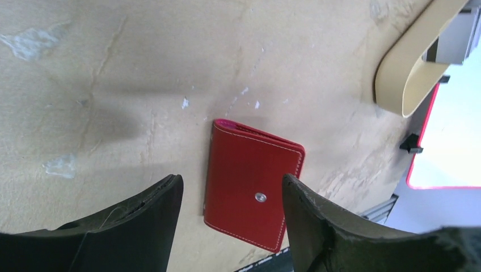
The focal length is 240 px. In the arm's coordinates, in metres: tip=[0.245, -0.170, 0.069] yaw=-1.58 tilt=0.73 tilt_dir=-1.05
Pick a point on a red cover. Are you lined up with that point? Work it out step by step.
Red cover: at (253, 158)
Where the gripper would land, going straight down: (186, 140)
Gap right in the image ≈ 0.038 m
Gap up in the image ≈ -0.012 m
Image right, in the arm's axes = (cos(yaw), sin(yaw)) = (cos(-1.58), sin(-1.58)) = (-0.009, -1.000)
Image up, in the arm's axes = (-sin(yaw), cos(yaw)) = (1.000, -0.009)
Move = gap right × image right + gap up × image up = 0.038 × (-0.009, -1.000) + (-0.012) × (1.000, -0.009) = (-0.012, -0.038) m
Goal = tip + move = (0.245, -0.170) + (-0.012, -0.038) = (0.233, -0.208) m
Length of the move = √((-0.012)² + (-0.038)²) = 0.040 m
Lined up (within 0.02 m)? 0.040 ≥ 0.02, so no
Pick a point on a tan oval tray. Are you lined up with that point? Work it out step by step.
Tan oval tray: at (408, 76)
Where the gripper would land, going straight down: (186, 140)
Gap right in the image ≈ 0.275 m
Gap up in the image ≈ 0.023 m
Image right, in the arm's axes = (cos(yaw), sin(yaw)) = (cos(-1.58), sin(-1.58)) = (-0.009, -1.000)
Image up, in the arm's axes = (-sin(yaw), cos(yaw)) = (1.000, -0.009)
Move = gap right × image right + gap up × image up = 0.275 × (-0.009, -1.000) + 0.023 × (1.000, -0.009) = (0.021, -0.275) m
Goal = tip + move = (0.245, -0.170) + (0.021, -0.275) = (0.266, -0.445) m
Length of the move = √(0.021² + (-0.275)²) = 0.276 m
Lined up (within 0.02 m)? 0.276 ≥ 0.02, so no
